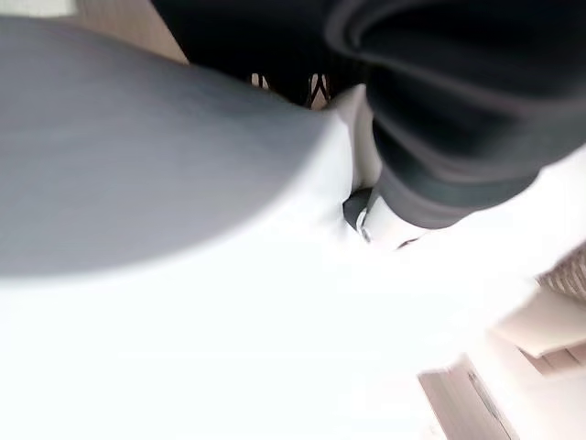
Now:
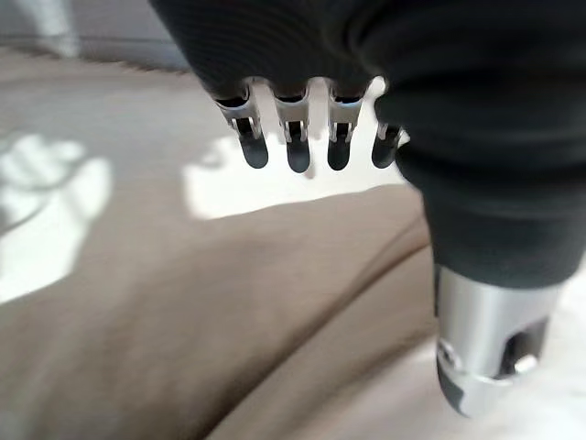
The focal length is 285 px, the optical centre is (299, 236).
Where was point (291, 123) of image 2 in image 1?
moved
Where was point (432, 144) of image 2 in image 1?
on the gripper
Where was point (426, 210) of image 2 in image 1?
on the gripper
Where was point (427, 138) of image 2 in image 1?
on the gripper
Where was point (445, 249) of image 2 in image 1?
on the gripper
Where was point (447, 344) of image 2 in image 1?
moved
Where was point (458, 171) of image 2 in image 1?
on the gripper
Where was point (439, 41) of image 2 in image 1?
on the gripper
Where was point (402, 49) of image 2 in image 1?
on the gripper
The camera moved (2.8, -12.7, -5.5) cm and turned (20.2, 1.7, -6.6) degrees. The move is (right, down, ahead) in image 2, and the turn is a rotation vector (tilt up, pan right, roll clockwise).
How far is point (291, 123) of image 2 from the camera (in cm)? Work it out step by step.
Match in image 1: it moved, so can't triangulate
Depth ≈ 15.8 cm
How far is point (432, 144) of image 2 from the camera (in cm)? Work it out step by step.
Match in image 1: it moves with the camera, so can't triangulate
Depth ≈ 6.1 cm
